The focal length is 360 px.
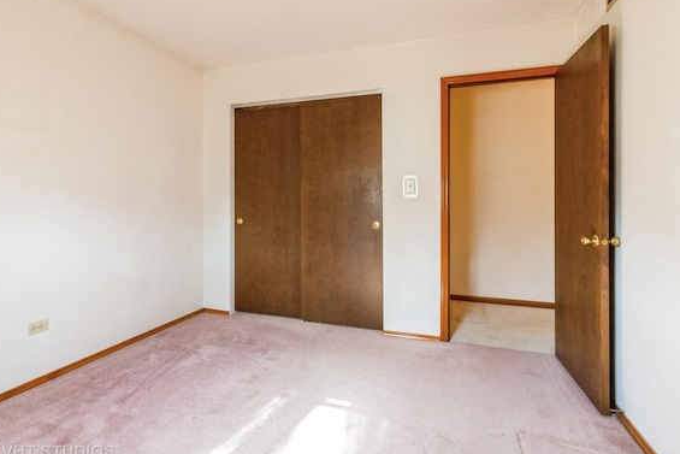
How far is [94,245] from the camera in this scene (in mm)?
2608

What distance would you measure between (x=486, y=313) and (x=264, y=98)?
3258 mm

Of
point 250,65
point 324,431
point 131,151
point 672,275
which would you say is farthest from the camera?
point 250,65

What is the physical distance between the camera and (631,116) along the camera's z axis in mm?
1868

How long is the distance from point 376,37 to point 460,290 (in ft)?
9.96

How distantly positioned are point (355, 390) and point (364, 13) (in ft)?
8.59

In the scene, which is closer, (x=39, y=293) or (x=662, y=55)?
(x=662, y=55)

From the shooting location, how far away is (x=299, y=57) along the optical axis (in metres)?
3.37

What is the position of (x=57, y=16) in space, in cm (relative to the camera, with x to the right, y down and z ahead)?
(-191, -142, 231)

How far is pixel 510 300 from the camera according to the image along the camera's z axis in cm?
426

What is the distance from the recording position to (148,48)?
303cm

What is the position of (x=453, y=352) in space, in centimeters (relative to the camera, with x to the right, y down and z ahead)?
(89, 99, 287)

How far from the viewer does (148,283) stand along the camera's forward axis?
312 cm

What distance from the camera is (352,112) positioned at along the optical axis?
3.31m

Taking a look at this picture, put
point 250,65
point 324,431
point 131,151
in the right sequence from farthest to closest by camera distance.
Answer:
point 250,65 → point 131,151 → point 324,431

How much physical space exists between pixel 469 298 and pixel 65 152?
426 cm

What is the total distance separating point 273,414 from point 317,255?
67.2 inches

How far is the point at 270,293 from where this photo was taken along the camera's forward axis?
3734 millimetres

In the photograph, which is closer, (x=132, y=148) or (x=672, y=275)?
(x=672, y=275)

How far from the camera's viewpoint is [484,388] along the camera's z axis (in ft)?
7.58

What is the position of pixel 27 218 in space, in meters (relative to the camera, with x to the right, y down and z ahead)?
(-1.97, -0.05, 2.17)

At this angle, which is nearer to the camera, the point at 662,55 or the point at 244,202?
the point at 662,55

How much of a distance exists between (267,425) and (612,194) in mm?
2275
